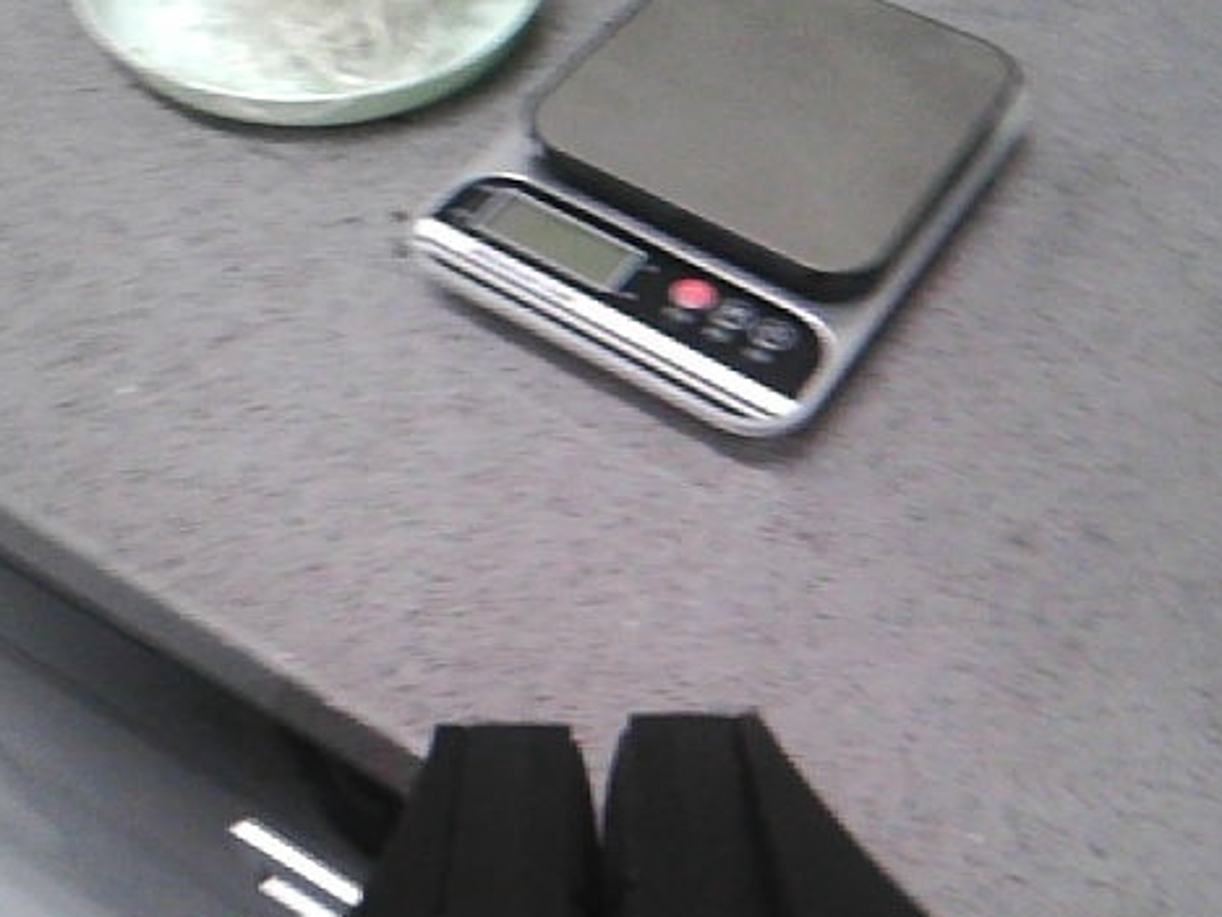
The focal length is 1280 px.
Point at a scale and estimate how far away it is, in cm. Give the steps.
Location: (714, 207)
Opposite edges: (576, 59), (900, 298)
Span in pixels = √((900 - 576)² + (298 - 59)²) = 403 px
Real span ≈ 14.2 cm
Distance = focal length × real span / span in pixels = 1280 × 14.2 / 403 = 45.1 cm
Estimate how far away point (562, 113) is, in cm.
43.8
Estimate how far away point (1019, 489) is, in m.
0.398
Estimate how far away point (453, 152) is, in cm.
47.8
